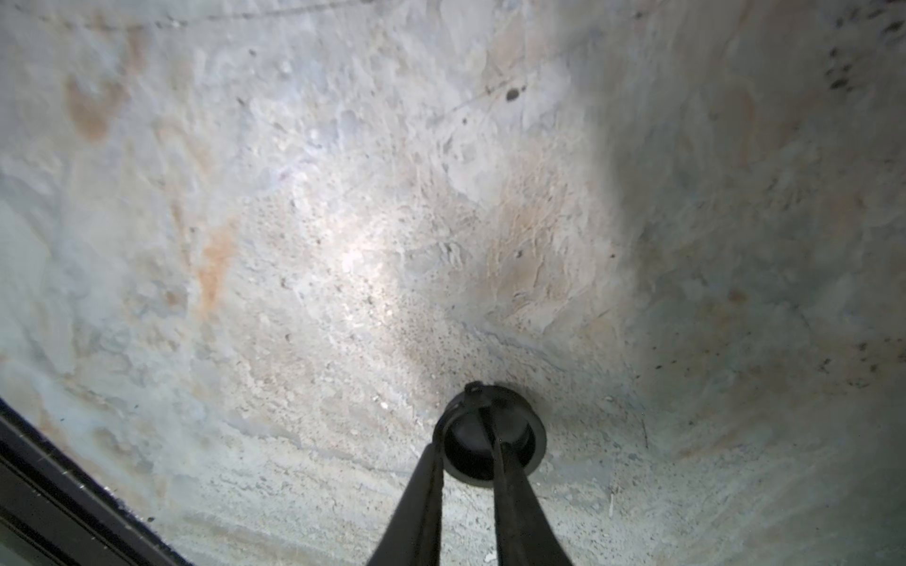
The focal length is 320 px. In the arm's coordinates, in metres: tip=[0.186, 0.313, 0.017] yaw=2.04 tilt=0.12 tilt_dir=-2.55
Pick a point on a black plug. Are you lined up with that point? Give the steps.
Black plug: pixel (490, 432)
Spot straight below the gripper: (463, 437)
Offset right in the picture ≈ 0.009 m
Offset up in the picture ≈ 0.004 m
Picture right, in the arm's axes = (cos(yaw), sin(yaw)) = (cos(2.04), sin(2.04)) = (-0.452, 0.892)
Picture up, in the arm's axes = (-sin(yaw), cos(yaw)) = (-0.892, -0.452)
Move = offset right × picture right + offset up × picture up = 0.009 × (-0.452, 0.892) + 0.004 × (-0.892, -0.452) = (-0.008, 0.006) m
Goal = tip + move = (0.186, 0.313) + (-0.008, 0.006) = (0.178, 0.319) m
Distance to move = √((-0.008)² + 0.006²) = 0.010 m
Lined up (within 0.02 m)? 0.010 < 0.02, so yes
